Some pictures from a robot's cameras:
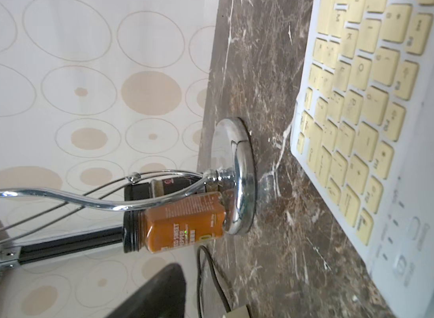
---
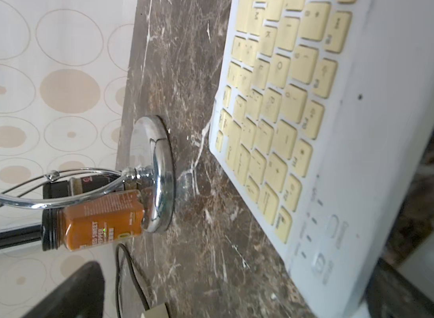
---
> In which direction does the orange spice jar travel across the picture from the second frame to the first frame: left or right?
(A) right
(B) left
(A) right
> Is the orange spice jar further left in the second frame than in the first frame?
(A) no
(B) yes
(B) yes
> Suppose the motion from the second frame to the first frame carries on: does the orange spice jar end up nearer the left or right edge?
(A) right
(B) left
(A) right
